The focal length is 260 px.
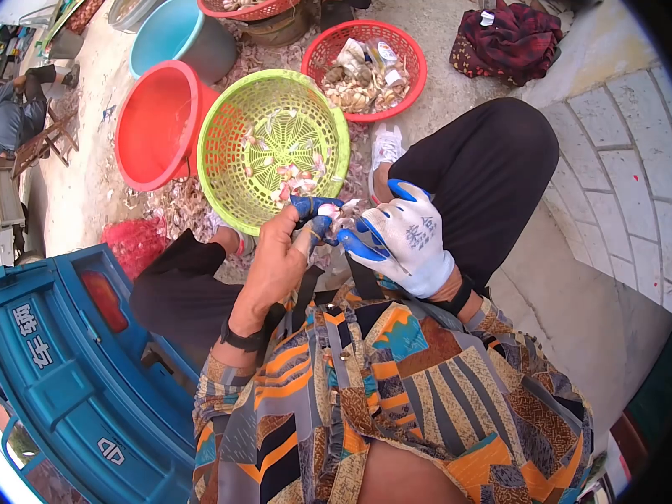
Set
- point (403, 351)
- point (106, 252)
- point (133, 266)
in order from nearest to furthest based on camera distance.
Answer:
point (403, 351), point (106, 252), point (133, 266)

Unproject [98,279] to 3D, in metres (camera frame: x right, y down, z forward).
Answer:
(-0.702, 0.089, 0.526)

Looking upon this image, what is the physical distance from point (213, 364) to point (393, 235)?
0.999 ft

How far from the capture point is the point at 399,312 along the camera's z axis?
0.291 m

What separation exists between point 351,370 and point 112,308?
2.335ft

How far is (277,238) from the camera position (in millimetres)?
289

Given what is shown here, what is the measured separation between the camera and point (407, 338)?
0.856 feet

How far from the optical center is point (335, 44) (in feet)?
2.050

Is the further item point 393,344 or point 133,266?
point 133,266

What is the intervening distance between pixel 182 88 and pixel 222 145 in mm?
491

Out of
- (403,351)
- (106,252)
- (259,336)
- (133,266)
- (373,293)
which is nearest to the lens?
(403,351)

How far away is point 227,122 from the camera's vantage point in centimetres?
51.5

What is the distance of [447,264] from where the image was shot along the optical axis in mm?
293

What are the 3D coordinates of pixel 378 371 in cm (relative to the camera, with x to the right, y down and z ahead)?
(4.4, 11.7, 23.4)

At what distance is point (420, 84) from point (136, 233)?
1.164 meters

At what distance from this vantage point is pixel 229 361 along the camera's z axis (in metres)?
0.321

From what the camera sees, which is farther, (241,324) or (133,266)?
(133,266)

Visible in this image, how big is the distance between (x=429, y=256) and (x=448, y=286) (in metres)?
0.050

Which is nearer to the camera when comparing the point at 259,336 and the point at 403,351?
the point at 403,351

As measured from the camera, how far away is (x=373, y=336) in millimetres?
277

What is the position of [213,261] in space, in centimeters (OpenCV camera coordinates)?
(-34.4, 2.7, 67.4)

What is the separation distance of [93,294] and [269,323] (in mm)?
607

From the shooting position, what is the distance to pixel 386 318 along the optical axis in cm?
29.3
